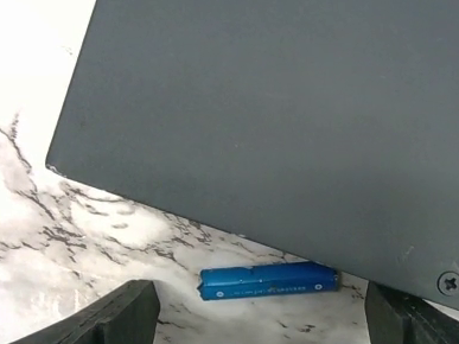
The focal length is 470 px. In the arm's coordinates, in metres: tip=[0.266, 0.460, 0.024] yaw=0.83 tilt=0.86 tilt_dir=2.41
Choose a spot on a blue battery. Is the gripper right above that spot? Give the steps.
Blue battery: at (306, 275)
Spot straight below the gripper: (260, 291)
Gap right in the picture ≈ 0.014 m
Gap up in the picture ≈ 0.005 m
Picture right, in the arm's axes = (cos(yaw), sin(yaw)) = (cos(0.83), sin(0.83)) = (0.675, 0.738)
Picture up, in the arm's axes = (-sin(yaw), cos(yaw)) = (-0.738, 0.675)
Move = gap right * picture right + gap up * picture up = 0.014 * (0.675, 0.738) + 0.005 * (-0.738, 0.675) = (0.006, 0.014) m
New position = tip + move = (0.266, 0.460) + (0.006, 0.014) = (0.272, 0.474) m
Length of the move = sqrt(0.006^2 + 0.014^2) = 0.015 m
Lined up (within 0.02 m)? 0.015 < 0.02, so yes
